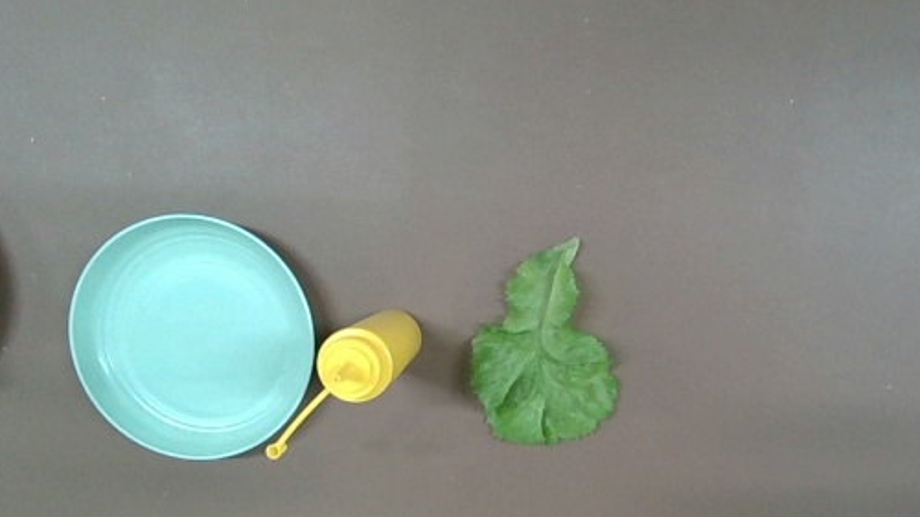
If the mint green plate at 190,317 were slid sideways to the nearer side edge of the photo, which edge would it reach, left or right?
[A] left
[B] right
A
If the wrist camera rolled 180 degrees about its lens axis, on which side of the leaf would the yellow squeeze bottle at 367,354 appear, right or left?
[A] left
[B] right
B
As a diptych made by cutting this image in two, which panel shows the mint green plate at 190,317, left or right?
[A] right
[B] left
B
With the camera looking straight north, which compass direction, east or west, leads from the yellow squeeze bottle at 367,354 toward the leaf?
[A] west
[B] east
B
